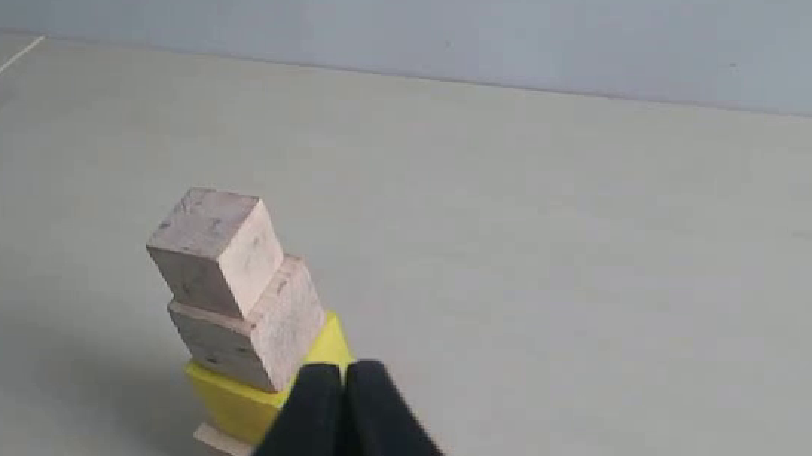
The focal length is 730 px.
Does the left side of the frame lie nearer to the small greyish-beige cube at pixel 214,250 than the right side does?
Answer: yes
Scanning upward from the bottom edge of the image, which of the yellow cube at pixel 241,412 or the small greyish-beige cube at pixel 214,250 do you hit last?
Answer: the small greyish-beige cube
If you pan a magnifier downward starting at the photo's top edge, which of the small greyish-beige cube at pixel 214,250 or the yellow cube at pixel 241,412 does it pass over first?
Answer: the small greyish-beige cube
